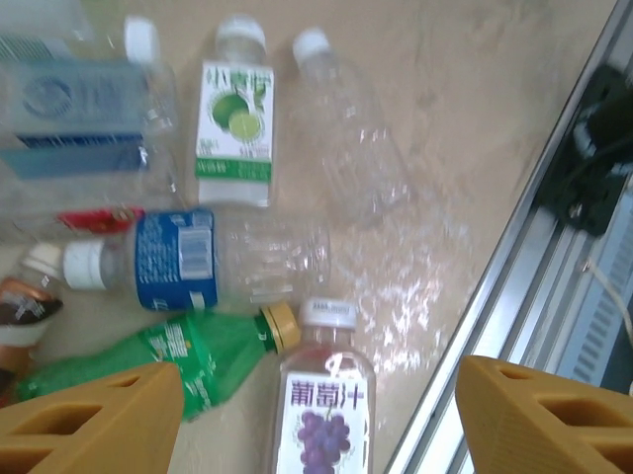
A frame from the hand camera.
Query: Told to pick the object farther left in the photo, which should the robot choose: the blue-label bottle near (189,259) or the grape bottle near (321,405)?
A: the grape bottle
B: the blue-label bottle
Result: B: the blue-label bottle
Query: Moving the center of a region of interest from the blue-label bottle near (189,259) over to the rail near (534,257), is the horizontal move to the right or left?
A: left
B: right
Result: B: right
Query: Scanning upward from the bottom edge of the image, which of the blue-label bottle near (189,259) or the green bottle near (189,360) do you hit first?
A: the green bottle
B: the blue-label bottle
Result: A: the green bottle
Query: Putting the rail near (534,257) and the grape bottle near (321,405) in a lunchbox without changing their sideways order in the image, on which side does the rail near (534,257) end up: left or right?
A: right
B: left
Result: A: right
Query: Suppose a grasp at the current spot misses the green bottle near (189,360). Seen from the camera, which side of the empty grasp is the green bottle near (189,360) on, left or right?
A: right
B: left
Result: B: left
Query: As the wrist camera sees it, which direction, left or right, brings the gripper toward contact with the green bottle near (189,360)?
A: left
B: right
Result: A: left
